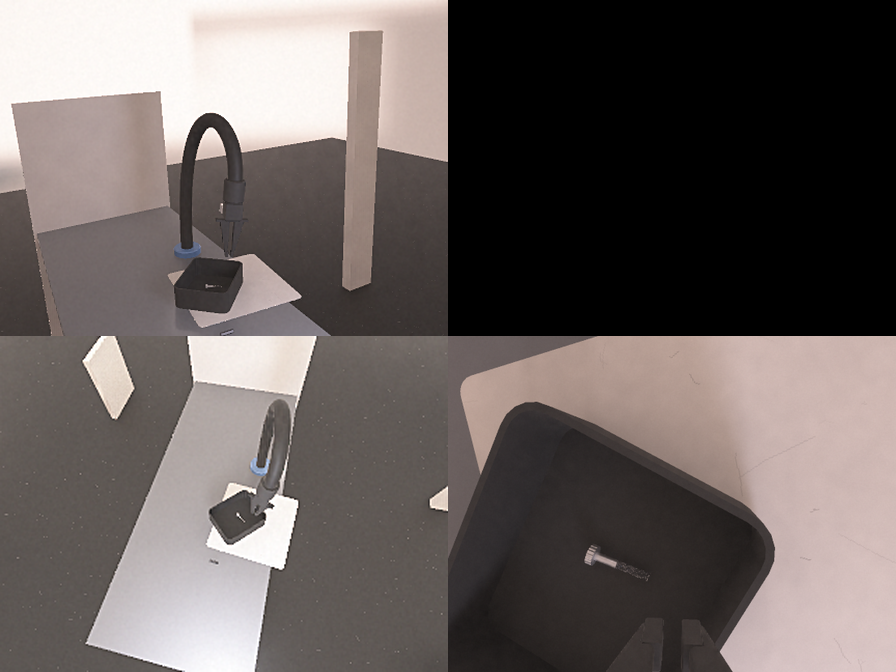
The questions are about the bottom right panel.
(1) From this vantage point, how far off is the bolt at 613,561? Report lengths in cm.
Solution: 19.9 centimeters
(2) Could you work out the distance between the bin at 562,608 and the bolt at 613,561? Report lengths in cm.
Solution: 6.0 centimeters
(3) what's the real distance the spot at 514,655 to the spot at 819,486
Report lengths in cm.
Solution: 24.1 centimeters
